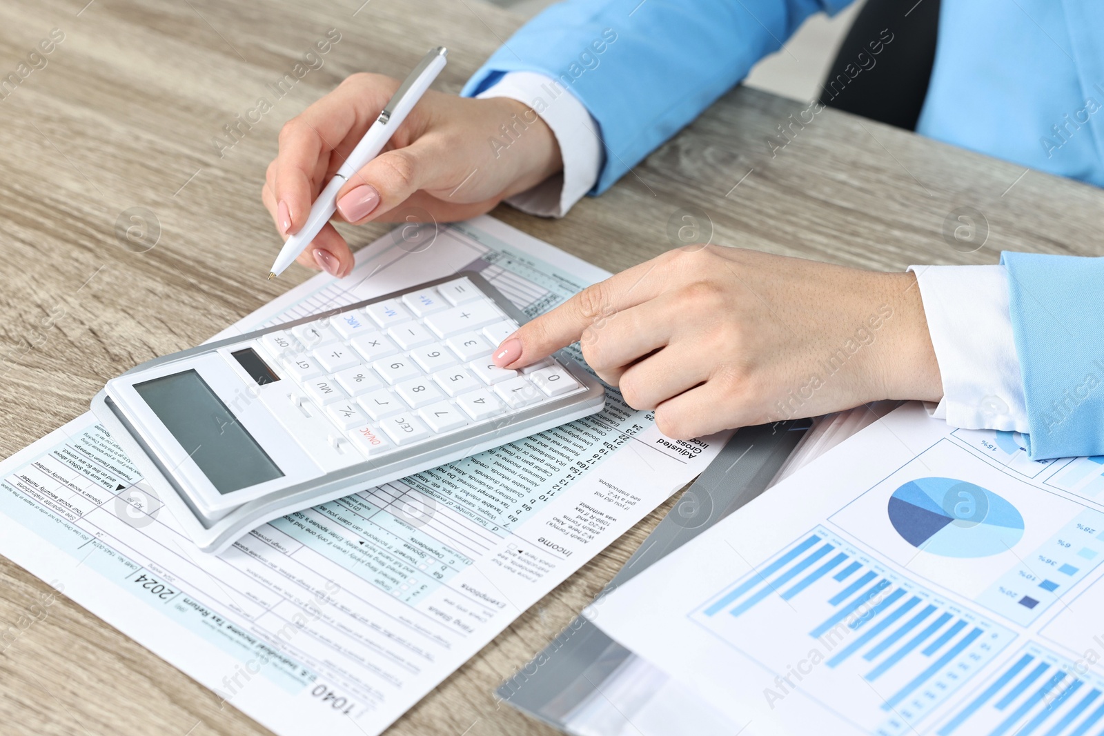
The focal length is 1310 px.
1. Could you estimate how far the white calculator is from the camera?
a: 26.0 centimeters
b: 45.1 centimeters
b: 45.1 centimeters
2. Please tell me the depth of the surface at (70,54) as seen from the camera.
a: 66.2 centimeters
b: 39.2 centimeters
a: 66.2 centimeters
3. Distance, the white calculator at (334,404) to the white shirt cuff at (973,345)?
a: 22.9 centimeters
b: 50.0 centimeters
a: 22.9 centimeters
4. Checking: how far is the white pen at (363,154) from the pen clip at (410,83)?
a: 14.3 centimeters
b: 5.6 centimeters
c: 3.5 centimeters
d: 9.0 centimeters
c: 3.5 centimeters
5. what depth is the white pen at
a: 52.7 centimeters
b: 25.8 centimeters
a: 52.7 centimeters
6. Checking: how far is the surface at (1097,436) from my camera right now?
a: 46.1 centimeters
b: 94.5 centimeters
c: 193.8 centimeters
a: 46.1 centimeters
